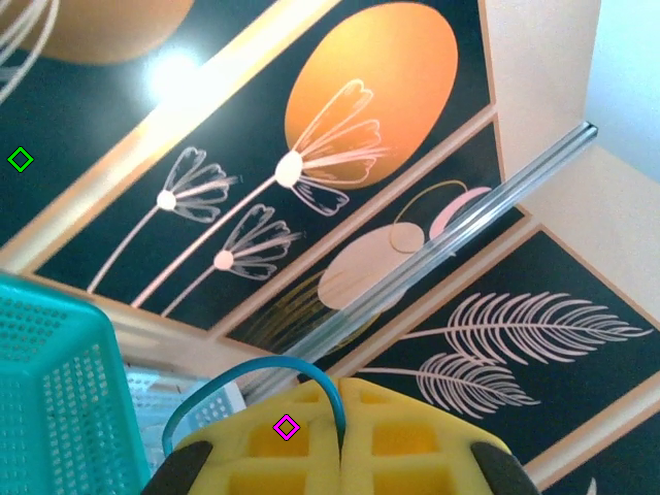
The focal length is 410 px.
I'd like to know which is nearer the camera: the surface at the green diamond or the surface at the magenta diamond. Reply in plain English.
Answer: That would be the surface at the magenta diamond.
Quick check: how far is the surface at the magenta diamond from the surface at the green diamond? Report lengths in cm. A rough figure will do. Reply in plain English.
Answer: Estimated: 42 cm.
